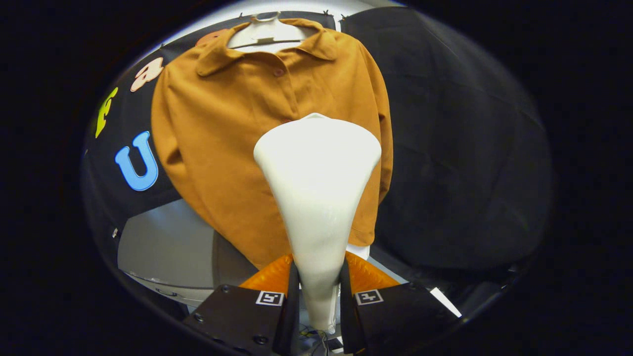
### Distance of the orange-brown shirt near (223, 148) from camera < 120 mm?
Nope.

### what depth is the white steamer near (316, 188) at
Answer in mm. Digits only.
98

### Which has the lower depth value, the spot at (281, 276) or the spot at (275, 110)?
spot at (281, 276)

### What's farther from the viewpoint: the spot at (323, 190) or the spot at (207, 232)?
spot at (207, 232)

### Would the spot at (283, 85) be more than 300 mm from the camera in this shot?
Nope.

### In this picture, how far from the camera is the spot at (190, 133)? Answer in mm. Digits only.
168

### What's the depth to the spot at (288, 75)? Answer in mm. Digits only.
182

